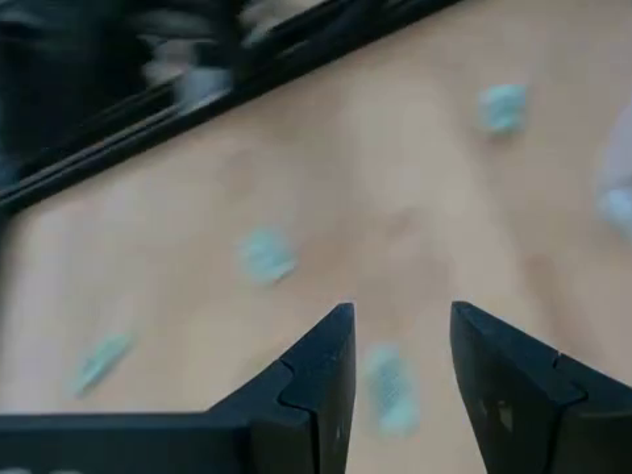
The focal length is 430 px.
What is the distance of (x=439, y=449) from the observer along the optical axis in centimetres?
27.0

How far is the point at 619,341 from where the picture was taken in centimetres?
24.9

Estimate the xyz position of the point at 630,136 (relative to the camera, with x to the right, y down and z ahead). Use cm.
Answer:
(23.6, -7.6, 29.6)

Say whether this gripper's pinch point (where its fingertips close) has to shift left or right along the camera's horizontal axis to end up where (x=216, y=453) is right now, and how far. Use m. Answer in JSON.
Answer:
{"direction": "left", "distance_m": 0.030}

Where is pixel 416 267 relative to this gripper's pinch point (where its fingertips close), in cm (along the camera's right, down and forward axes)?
(5.8, 0.4, 22.1)

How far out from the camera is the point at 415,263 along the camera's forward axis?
0.330 meters

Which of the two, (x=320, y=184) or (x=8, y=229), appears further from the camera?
(x=8, y=229)

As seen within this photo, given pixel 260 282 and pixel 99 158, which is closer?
pixel 260 282

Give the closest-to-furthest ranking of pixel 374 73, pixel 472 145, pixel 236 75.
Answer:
pixel 472 145 < pixel 374 73 < pixel 236 75

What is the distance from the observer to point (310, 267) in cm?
37.0

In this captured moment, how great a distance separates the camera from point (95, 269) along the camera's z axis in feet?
1.586

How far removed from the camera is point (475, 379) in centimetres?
8.5

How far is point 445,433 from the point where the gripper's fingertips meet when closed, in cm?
20.8

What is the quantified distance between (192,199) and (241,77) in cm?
14.5

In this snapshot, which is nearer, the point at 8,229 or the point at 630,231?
the point at 630,231

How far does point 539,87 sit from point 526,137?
52 millimetres

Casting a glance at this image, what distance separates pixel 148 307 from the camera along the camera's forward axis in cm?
42.9

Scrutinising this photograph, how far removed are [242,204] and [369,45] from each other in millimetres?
217

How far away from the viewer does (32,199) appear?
0.580 metres

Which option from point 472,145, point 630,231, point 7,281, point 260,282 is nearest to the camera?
point 630,231

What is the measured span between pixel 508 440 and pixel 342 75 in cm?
43.2

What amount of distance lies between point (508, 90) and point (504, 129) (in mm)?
42

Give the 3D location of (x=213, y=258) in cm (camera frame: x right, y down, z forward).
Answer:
(-9.6, 2.1, 42.0)

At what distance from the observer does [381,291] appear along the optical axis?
333 mm

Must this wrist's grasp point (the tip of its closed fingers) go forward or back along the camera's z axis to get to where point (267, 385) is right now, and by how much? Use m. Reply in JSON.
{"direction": "back", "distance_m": 0.042}

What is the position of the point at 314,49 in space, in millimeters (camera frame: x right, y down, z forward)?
(-1, -202, 461)

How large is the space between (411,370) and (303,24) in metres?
0.388
